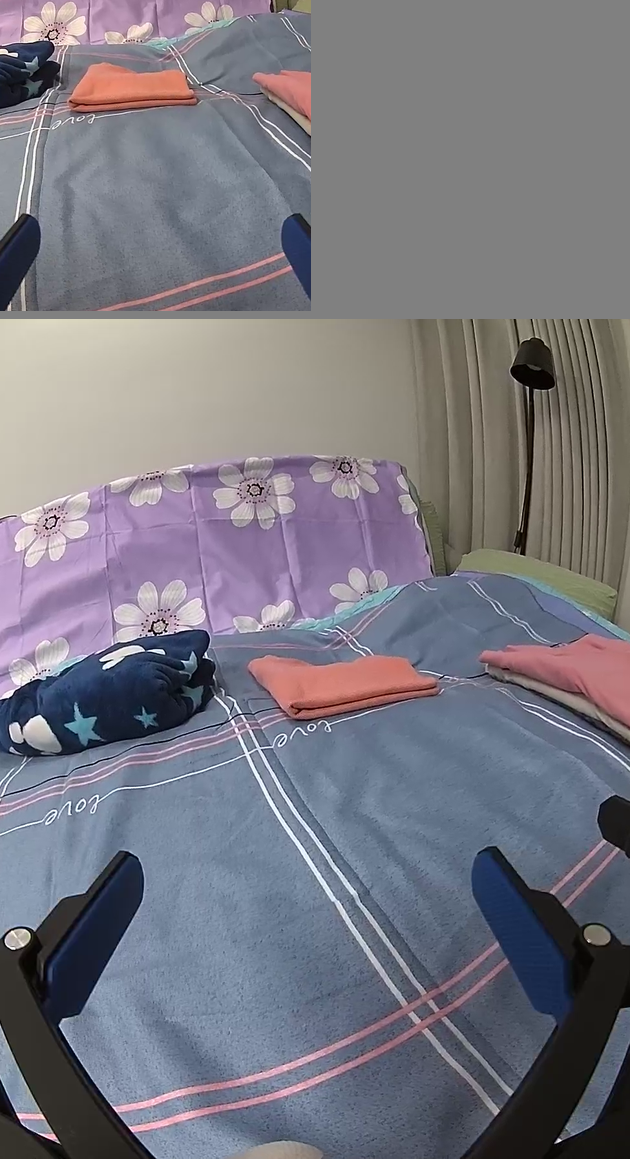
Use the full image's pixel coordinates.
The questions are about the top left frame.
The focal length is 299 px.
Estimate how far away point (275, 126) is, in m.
0.365
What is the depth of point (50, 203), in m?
0.288
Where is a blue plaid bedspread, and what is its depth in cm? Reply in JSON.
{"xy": [159, 182], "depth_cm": 30.4}
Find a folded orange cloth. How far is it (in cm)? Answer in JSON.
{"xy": [132, 90], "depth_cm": 45.8}
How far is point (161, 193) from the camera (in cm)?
29.0
